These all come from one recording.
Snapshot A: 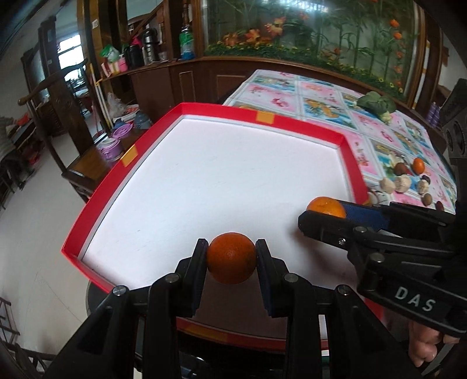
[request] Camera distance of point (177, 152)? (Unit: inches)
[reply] Point (177, 152) sits about 8.4 inches away.
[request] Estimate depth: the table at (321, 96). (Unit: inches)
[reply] It's roughly 16.8 inches from the lens.
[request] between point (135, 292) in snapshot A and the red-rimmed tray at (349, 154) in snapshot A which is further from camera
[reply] The red-rimmed tray at (349, 154) in snapshot A is farther.
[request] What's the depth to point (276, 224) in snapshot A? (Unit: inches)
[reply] The depth is 6.1 inches.
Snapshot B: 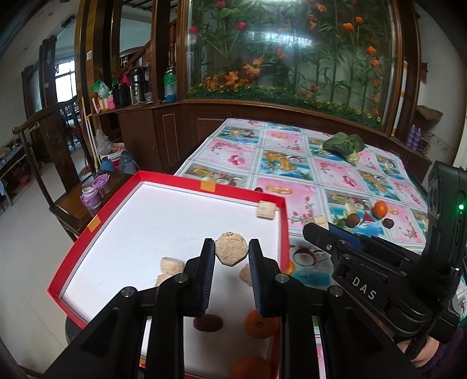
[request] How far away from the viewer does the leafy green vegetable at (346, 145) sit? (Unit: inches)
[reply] That's 17.8 inches.
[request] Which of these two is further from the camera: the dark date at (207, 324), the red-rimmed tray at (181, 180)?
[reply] the red-rimmed tray
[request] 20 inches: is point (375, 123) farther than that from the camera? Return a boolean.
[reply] True
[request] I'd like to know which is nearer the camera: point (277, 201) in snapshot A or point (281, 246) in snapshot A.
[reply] That would be point (281, 246) in snapshot A.
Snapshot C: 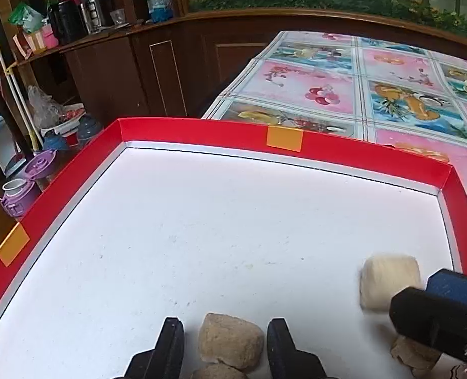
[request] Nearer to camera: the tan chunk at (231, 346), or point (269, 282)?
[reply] The tan chunk at (231, 346) sits closer.
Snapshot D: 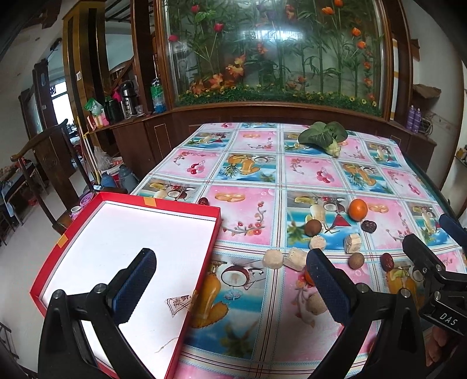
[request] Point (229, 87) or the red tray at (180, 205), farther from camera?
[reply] The farther one is point (229, 87).
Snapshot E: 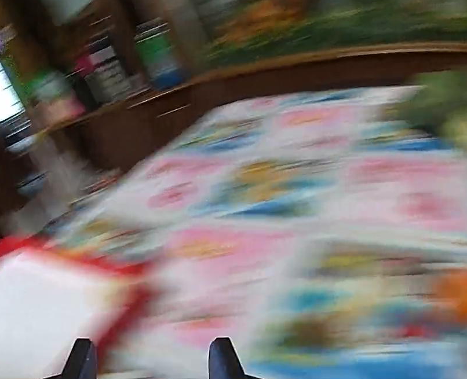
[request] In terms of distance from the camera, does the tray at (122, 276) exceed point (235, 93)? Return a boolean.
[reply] False
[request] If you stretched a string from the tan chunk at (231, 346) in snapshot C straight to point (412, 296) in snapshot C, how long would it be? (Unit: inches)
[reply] My estimate is 2.8 inches.
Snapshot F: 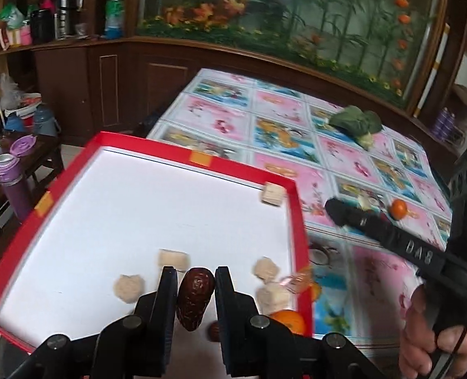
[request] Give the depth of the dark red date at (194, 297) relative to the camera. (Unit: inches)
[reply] Around 4.2 inches.
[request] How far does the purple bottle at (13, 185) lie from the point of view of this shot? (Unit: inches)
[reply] Somewhere near 14.4 inches.
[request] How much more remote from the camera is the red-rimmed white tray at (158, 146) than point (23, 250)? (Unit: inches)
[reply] Estimated 5.6 inches.
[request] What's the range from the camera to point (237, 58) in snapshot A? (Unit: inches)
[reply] I'd say 40.1 inches.
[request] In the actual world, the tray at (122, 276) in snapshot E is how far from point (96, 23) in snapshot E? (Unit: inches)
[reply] Approximately 80.3 inches.
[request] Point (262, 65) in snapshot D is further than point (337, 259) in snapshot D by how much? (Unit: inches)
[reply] 32.9 inches farther.
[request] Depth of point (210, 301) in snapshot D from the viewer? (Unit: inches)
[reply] Its depth is about 7.1 inches.
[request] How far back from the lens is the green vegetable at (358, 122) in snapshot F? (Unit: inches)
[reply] It's 21.7 inches away.
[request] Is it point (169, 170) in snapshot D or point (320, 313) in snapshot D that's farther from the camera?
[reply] Point (169, 170) in snapshot D lies farther out.
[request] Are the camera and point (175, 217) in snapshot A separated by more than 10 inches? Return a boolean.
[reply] False
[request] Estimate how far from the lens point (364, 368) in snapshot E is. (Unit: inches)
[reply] It's roughly 6.7 inches from the lens.
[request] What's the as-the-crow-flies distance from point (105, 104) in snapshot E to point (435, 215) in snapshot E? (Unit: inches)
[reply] Best guess: 68.9 inches.
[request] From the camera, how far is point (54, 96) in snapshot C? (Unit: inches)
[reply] That's 65.5 inches.
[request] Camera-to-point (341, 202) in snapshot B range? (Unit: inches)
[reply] It's roughly 12.6 inches from the lens.
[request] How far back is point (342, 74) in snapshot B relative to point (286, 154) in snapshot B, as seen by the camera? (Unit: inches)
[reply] It's 19.4 inches deeper.
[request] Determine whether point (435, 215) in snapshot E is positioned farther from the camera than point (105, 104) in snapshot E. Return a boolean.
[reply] False
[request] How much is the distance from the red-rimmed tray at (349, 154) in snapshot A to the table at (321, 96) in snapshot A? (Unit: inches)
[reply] About 13.8 inches, straight-line.
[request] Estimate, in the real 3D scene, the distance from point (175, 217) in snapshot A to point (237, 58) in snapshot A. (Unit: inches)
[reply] It comes to 52.8 inches.
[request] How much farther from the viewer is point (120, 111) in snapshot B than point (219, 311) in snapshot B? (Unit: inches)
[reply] Approximately 42.4 inches.
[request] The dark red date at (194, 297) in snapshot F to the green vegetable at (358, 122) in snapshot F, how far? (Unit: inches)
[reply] Close to 23.3 inches.
